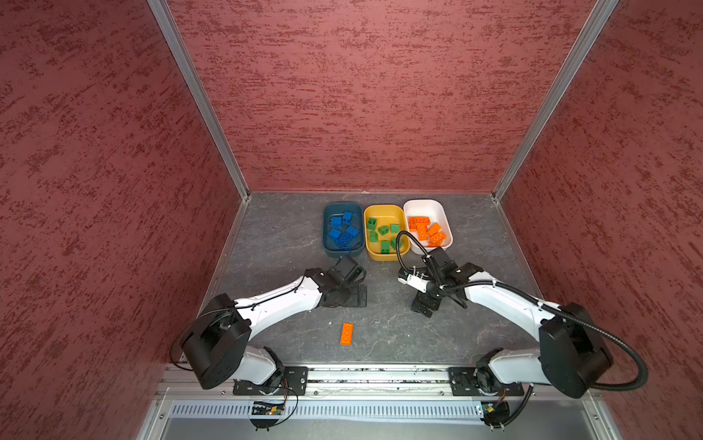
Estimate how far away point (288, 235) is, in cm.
109.6
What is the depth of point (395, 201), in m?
1.230
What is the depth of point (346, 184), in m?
1.240
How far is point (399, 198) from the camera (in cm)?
122.9
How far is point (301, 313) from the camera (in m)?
0.888
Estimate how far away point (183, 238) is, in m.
0.852
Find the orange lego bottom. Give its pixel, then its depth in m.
(347, 330), 0.844 m
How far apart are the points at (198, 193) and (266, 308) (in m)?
0.654
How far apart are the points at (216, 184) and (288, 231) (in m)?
0.335
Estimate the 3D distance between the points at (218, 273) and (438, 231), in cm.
88.9
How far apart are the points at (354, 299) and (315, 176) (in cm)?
63.7
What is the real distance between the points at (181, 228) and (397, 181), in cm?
85.7
